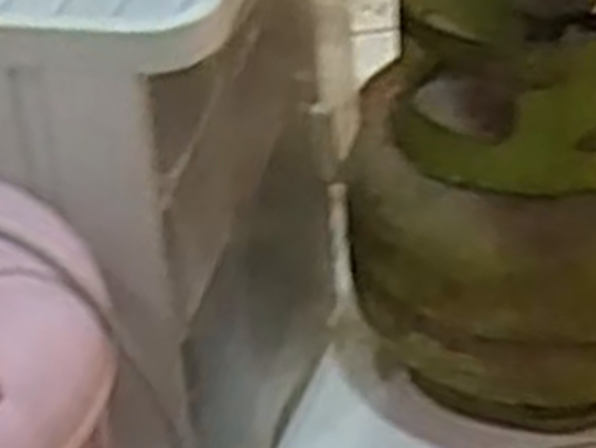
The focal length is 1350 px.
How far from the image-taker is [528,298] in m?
0.837

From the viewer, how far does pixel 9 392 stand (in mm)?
590

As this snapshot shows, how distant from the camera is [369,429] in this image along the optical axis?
97.9 cm

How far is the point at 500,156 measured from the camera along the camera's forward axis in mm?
832

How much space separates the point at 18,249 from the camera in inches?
25.95

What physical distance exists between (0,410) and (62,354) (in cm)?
4.6

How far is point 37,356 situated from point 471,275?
330 millimetres

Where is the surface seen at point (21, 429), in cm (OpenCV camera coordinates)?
(-12.1, 9.0, 58.5)

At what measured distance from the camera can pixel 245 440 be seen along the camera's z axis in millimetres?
915

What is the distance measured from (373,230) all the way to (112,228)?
19.5cm

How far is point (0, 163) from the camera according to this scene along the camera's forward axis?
0.788 metres

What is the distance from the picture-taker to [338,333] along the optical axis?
1.022 metres

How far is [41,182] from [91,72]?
0.093 metres

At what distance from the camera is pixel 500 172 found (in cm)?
83.6

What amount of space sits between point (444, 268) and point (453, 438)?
171 mm

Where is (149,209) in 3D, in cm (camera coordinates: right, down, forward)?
(-8.5, -0.8, 76.9)

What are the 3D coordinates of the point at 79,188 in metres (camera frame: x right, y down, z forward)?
(-0.126, -0.021, 0.775)
